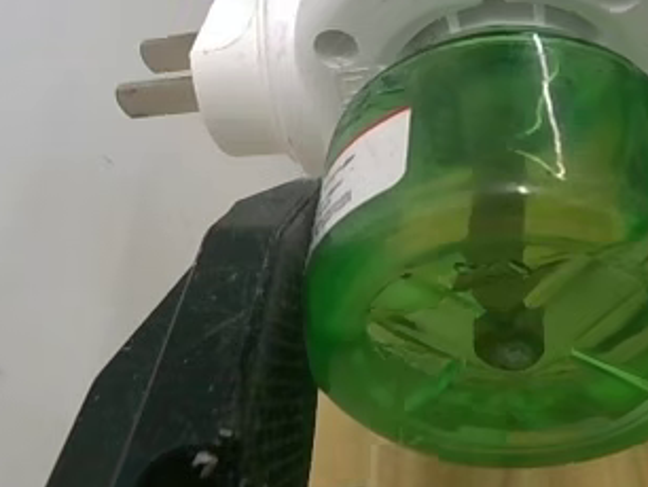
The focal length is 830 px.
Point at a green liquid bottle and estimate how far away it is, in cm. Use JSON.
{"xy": [526, 297], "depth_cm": 7.4}
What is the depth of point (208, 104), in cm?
10.8
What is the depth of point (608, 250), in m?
0.070
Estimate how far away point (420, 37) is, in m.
0.094
